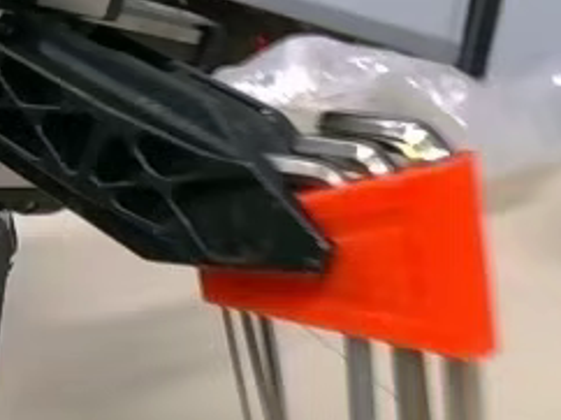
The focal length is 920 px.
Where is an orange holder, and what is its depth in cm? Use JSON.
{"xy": [402, 281], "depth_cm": 12.1}
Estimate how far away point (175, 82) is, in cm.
14.8
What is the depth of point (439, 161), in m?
0.119
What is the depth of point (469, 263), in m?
0.117
